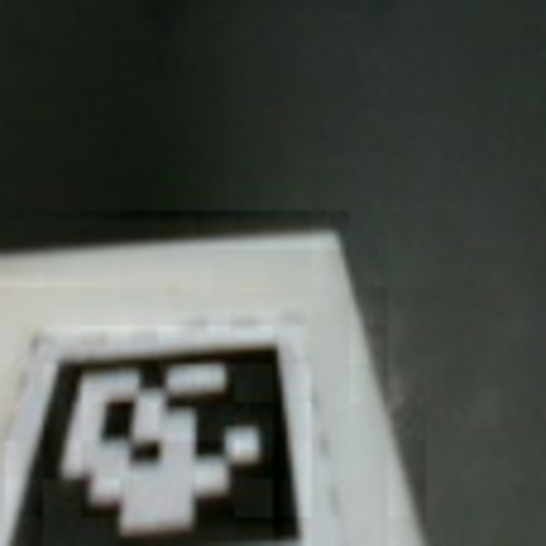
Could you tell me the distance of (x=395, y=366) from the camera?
0.141 meters

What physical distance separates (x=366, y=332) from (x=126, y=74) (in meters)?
0.050

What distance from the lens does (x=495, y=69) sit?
0.425 ft

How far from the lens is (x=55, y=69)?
123 mm

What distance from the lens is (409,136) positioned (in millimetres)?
131

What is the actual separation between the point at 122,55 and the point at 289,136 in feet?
0.096

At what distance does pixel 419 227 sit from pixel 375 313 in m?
0.012

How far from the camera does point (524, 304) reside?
0.140 m

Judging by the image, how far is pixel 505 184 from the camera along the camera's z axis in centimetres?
13.4

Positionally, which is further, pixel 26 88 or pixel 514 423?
pixel 514 423

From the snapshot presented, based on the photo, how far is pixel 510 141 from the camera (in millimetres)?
133

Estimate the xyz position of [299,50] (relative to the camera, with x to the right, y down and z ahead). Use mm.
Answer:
(4, -21, 126)

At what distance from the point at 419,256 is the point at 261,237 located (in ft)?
0.093

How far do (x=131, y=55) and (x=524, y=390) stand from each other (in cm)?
8.0

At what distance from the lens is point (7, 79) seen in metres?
0.123

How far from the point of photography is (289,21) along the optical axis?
0.409 feet

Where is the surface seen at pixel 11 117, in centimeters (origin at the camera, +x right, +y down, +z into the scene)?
(-4.4, -1.5, 12.4)

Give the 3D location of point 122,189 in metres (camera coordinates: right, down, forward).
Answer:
(-0.026, -0.008, 0.129)
